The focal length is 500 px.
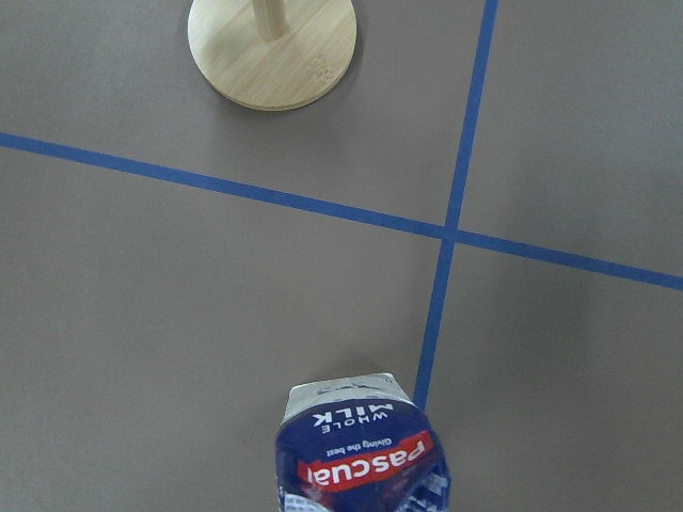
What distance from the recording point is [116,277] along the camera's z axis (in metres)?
0.358

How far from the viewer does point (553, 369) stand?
0.362 m

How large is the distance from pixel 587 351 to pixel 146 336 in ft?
1.049

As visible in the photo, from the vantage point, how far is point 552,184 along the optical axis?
379 millimetres

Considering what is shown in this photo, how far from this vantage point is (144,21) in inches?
15.05

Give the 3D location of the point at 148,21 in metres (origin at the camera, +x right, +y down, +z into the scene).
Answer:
(-0.149, -0.183, 0.382)

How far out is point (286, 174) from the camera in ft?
1.220

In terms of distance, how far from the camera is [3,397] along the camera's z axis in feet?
1.133

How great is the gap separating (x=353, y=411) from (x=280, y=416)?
0.465 ft

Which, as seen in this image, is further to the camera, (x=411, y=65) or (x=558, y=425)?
(x=411, y=65)

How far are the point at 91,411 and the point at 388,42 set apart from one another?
1.150 feet

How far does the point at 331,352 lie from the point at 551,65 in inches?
11.08

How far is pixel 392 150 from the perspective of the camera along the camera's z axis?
377 millimetres

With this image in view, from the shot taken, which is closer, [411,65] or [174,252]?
[174,252]

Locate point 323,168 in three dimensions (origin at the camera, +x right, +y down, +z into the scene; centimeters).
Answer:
(-1.4, -6.8, 37.3)

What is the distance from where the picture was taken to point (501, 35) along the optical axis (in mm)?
392

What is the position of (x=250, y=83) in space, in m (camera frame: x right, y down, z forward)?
(-0.068, -0.129, 0.366)

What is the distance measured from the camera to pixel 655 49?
0.396m

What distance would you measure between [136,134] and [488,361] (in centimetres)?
30.9

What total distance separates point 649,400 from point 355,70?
0.329 meters
